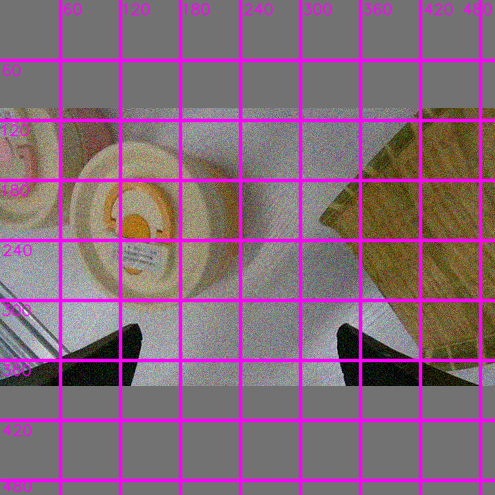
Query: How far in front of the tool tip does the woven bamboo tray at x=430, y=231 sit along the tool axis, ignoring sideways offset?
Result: 76 millimetres
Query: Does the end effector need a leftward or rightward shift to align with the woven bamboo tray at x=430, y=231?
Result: right
